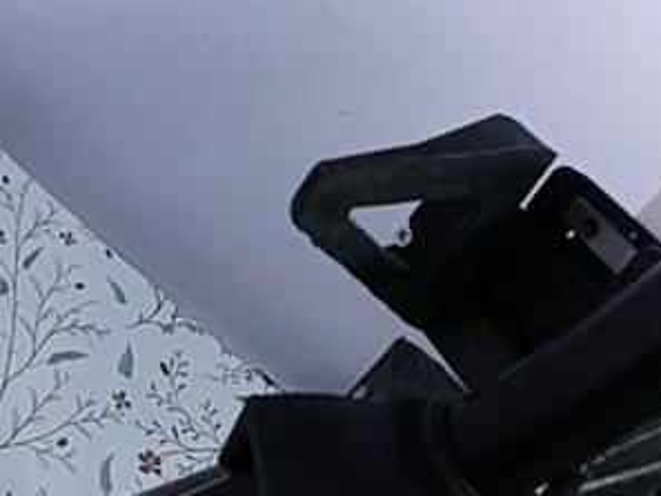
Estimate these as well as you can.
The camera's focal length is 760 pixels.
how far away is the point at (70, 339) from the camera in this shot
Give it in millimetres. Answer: ~484 millimetres
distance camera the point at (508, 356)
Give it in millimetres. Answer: ~205 millimetres
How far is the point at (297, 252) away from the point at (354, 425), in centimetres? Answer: ~50.1 centimetres
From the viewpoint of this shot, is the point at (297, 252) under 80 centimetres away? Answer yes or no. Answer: yes
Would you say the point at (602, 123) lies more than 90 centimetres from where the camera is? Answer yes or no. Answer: no
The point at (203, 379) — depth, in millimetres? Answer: ~554 millimetres
